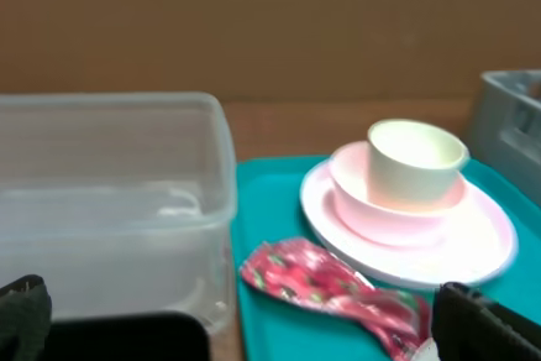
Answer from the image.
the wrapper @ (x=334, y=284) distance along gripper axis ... 15.0 cm
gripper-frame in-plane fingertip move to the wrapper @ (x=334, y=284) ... 6.7 cm to the right, 14.0 cm down
